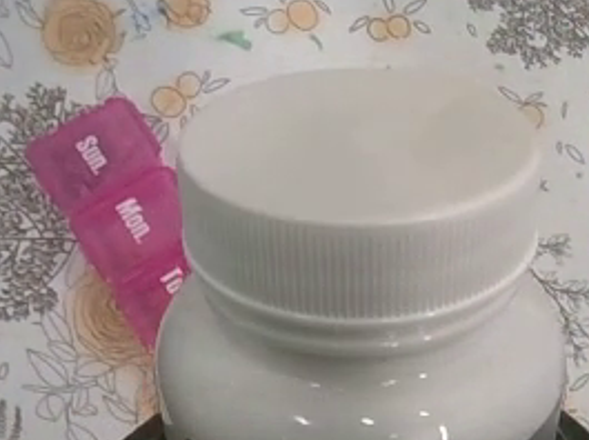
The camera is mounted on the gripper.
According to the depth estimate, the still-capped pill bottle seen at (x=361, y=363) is 8.9 centimeters from the camera.
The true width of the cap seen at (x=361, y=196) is 3.5 centimeters.
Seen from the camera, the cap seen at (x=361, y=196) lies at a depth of 8.1 centimeters.
